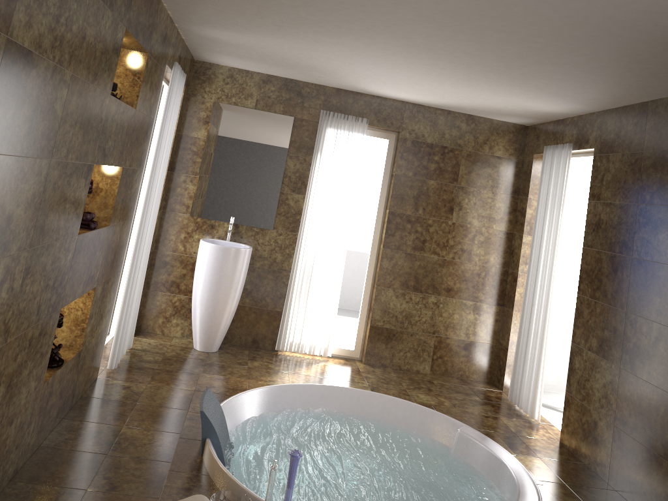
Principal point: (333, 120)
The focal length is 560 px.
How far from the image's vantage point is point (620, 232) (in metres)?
3.93

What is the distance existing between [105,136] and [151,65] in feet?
2.75

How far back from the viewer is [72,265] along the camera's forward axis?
9.17ft

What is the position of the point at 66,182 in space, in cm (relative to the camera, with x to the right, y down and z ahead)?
(-118, 27, 248)

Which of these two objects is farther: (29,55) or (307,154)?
(307,154)

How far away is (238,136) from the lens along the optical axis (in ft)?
17.3

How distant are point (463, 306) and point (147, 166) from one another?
10.5 feet

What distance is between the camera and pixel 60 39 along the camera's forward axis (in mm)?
2115

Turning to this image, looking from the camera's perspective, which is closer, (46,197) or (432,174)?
(46,197)

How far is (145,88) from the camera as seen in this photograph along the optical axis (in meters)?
3.58

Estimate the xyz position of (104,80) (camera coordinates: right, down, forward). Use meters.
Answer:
(-1.11, -0.19, 2.73)

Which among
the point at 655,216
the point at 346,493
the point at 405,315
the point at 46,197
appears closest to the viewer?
the point at 46,197

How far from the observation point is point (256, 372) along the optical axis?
4477 mm

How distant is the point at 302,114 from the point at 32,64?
139 inches

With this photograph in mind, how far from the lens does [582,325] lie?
4152 millimetres

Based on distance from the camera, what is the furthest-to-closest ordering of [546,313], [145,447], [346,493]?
[546,313], [145,447], [346,493]

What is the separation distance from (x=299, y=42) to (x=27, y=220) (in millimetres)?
2289

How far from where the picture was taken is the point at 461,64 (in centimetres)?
382

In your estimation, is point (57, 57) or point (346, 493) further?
point (346, 493)

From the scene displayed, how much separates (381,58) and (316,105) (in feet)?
4.89

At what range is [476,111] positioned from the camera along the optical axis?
213 inches

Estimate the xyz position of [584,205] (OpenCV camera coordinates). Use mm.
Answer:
(2310, 785, 5207)

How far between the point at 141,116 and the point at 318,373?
2641mm
